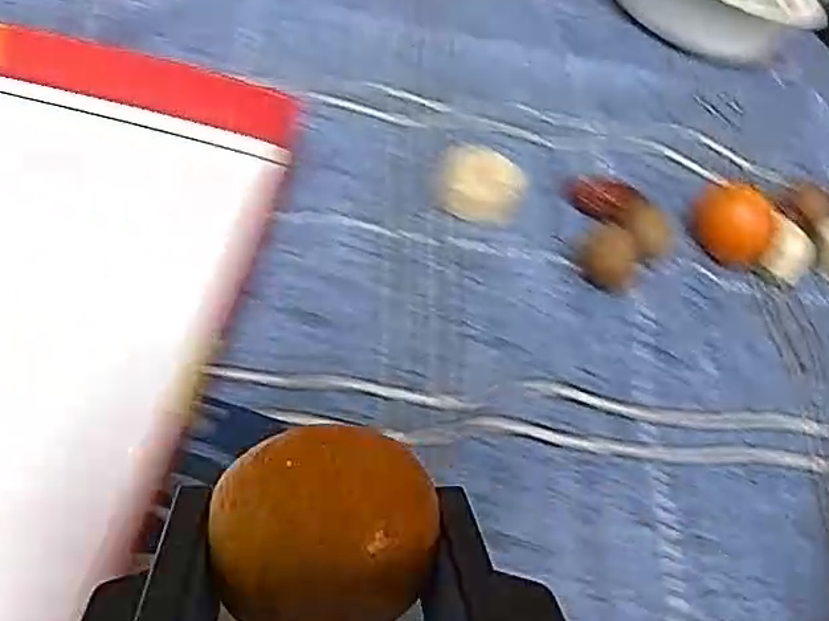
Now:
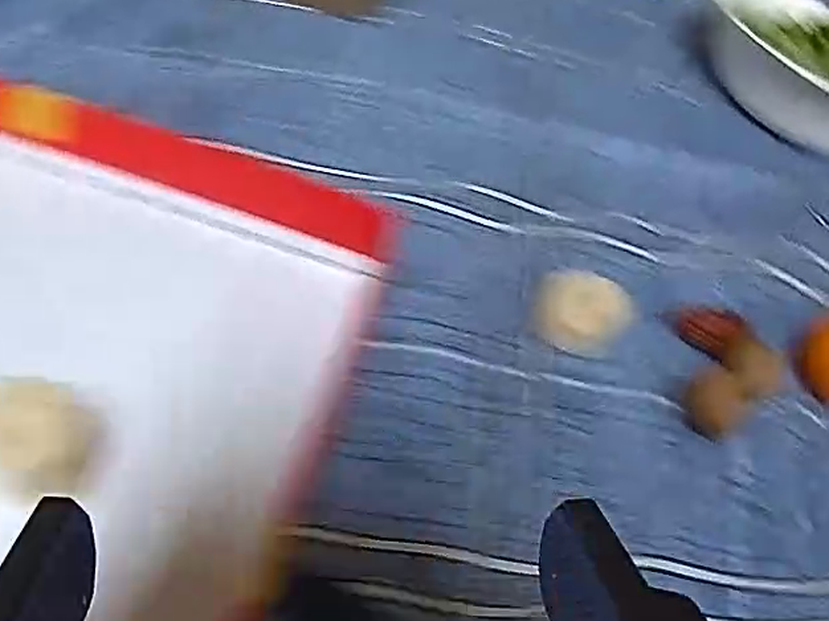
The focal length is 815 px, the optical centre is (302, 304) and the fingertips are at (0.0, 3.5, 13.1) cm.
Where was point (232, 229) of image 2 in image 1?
[151, 127]
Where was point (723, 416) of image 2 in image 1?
[620, 273]
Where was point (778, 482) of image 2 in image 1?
[678, 330]
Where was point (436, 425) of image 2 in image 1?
[344, 282]
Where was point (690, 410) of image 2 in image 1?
[587, 268]
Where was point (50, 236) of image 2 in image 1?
out of view
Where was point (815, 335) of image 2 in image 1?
[706, 202]
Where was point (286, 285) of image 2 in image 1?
[201, 169]
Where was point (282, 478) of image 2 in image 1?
[197, 328]
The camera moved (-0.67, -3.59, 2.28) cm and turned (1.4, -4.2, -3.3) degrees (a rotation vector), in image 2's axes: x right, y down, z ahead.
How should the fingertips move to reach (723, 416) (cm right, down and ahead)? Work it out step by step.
Same point in image 1: (620, 273)
Lens distortion: too large to triangulate
Depth by eye ≈ 23.9 cm
Right of the camera ≈ 13.7 cm
Down from the camera ≈ 3.6 cm
Offset = (right, down, depth) - fingertips = (13.7, 3.6, 23.9) - (0.0, 3.5, 13.1) = (13.7, 0.1, 10.8) cm
Is that point where the fingertips would close? no
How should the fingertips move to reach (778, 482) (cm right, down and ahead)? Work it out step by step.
Same point in image 1: (678, 330)
Lens distortion: too large to triangulate
Depth by eye ≈ 23.5 cm
Right of the camera ≈ 15.9 cm
Down from the camera ≈ 5.9 cm
Offset = (right, down, depth) - fingertips = (15.9, 5.9, 23.5) - (0.0, 3.5, 13.1) = (15.9, 2.4, 10.4) cm
Is that point where the fingertips would close? no
